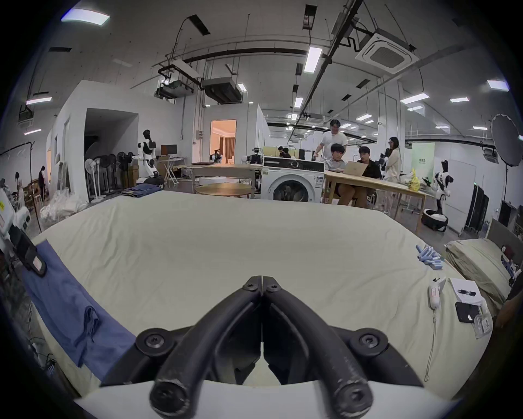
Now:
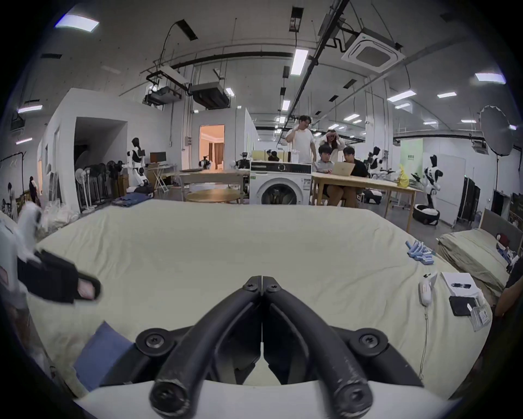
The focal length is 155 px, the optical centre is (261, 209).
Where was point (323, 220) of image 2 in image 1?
[335, 219]
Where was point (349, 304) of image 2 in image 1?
[362, 304]
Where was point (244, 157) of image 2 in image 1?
[256, 152]
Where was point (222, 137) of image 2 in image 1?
[234, 132]
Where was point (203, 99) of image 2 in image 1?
[215, 94]
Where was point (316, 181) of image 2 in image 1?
[328, 179]
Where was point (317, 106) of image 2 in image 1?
[330, 105]
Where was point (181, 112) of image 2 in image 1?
[192, 106]
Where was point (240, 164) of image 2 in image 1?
[251, 159]
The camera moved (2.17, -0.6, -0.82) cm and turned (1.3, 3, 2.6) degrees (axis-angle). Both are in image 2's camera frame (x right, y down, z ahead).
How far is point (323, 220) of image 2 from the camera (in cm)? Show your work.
In image 1: (335, 219)
Lens distortion: too large to triangulate
Depth by eye ≈ 76.0 cm
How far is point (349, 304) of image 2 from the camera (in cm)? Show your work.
In image 1: (362, 304)
Lens distortion: too large to triangulate
Depth by eye ≈ 26.3 cm
